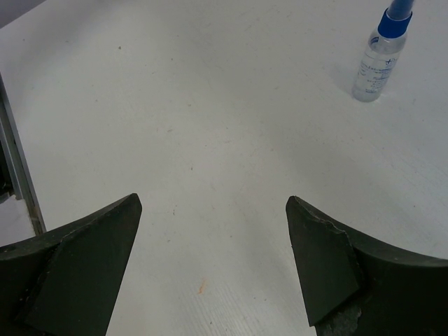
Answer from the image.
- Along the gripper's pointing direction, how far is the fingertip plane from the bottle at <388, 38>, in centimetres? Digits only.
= 16.6
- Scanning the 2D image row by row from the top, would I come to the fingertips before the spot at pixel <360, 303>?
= yes
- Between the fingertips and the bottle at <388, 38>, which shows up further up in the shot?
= the bottle at <388, 38>
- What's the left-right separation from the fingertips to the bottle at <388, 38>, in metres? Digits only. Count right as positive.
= +0.153
